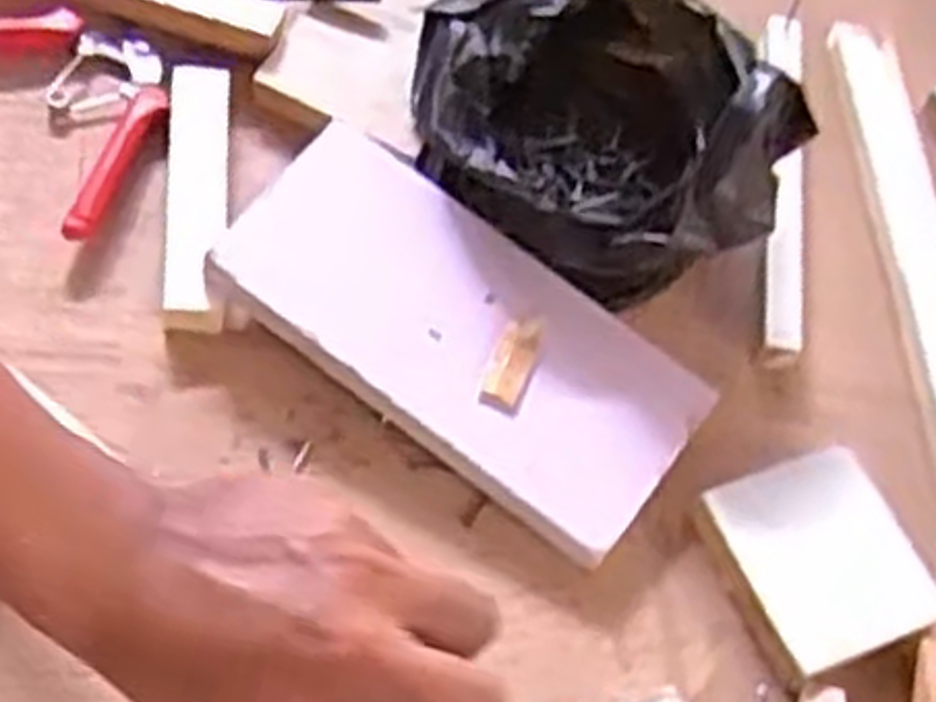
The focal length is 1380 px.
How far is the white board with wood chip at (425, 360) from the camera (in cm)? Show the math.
Edge pixels: (261, 193), (660, 486)
True size: about 22.6 cm
Size in pixels = sqrt((660 - 261)^2 + (486 - 193)^2) = 495 px
Depth = focal length * true size / size in pixels = 1380 * 22.6 / 495 = 63.0 cm
